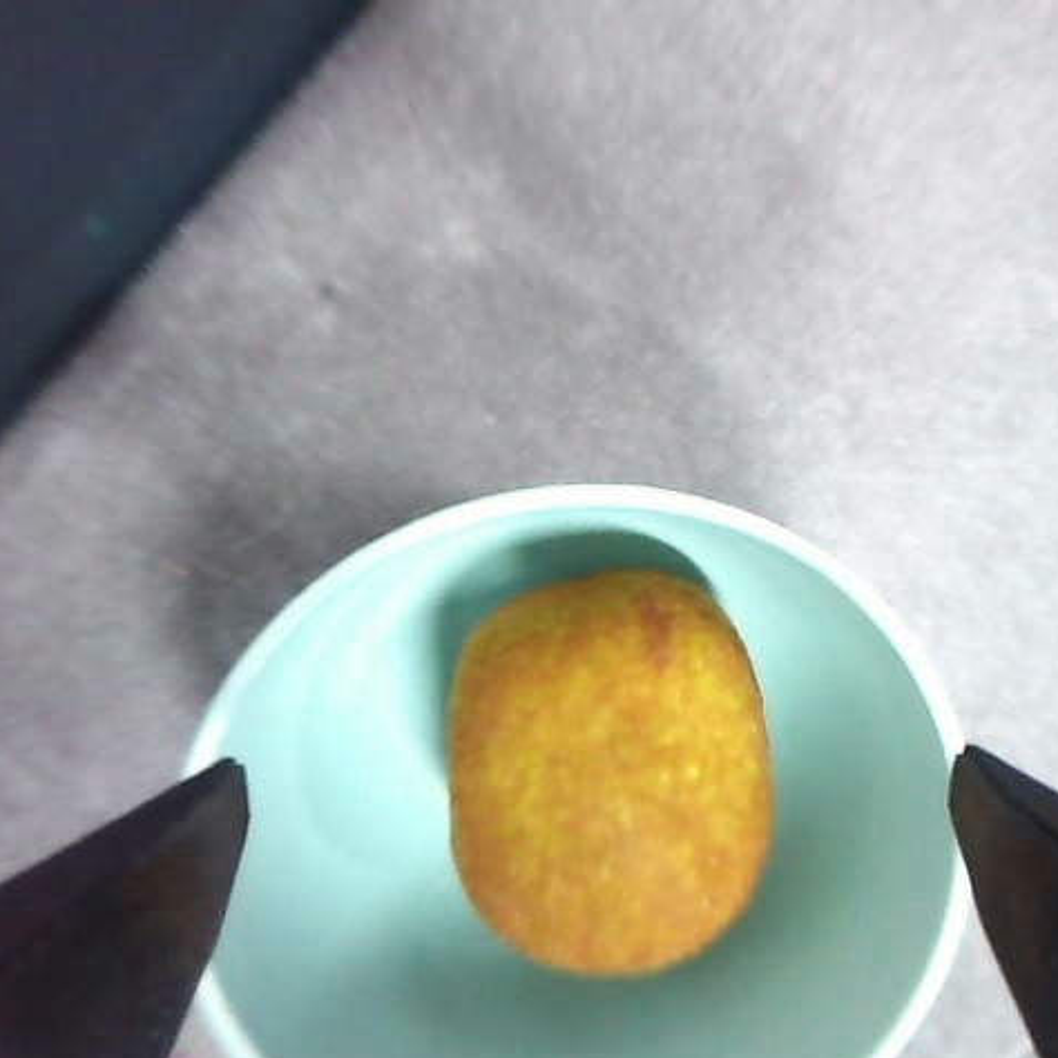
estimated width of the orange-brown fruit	2.2 inches
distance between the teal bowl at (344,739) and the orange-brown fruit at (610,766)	2.2 inches
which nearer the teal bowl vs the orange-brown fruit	The orange-brown fruit
